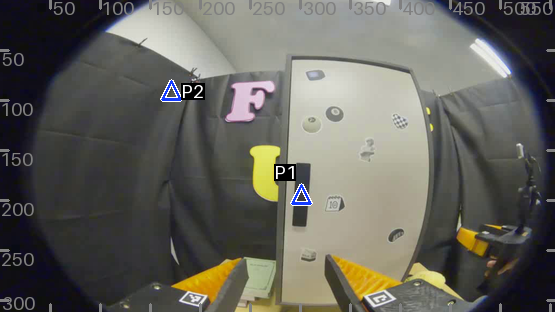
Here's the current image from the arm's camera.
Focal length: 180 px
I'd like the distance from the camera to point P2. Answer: approx. 36.7 in
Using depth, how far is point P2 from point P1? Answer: approx. 45.1 in
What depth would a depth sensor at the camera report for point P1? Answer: approx. 14.0 in
